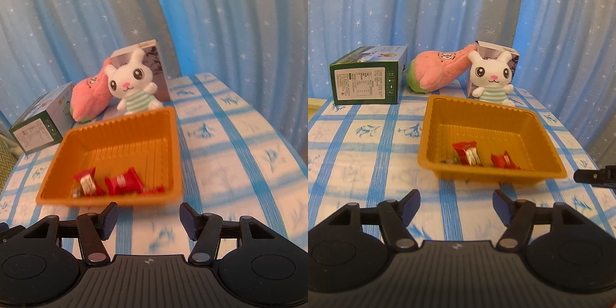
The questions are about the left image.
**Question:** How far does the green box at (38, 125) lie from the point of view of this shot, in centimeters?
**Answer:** ~48.3 centimeters

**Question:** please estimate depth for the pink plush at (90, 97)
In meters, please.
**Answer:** ~0.514 meters

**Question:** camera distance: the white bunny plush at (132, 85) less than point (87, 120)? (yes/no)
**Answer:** yes

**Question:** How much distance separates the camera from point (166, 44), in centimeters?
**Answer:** ~58.7 centimeters

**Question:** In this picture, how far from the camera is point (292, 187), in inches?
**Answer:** ~9.3 inches

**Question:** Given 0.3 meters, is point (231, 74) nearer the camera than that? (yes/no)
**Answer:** no

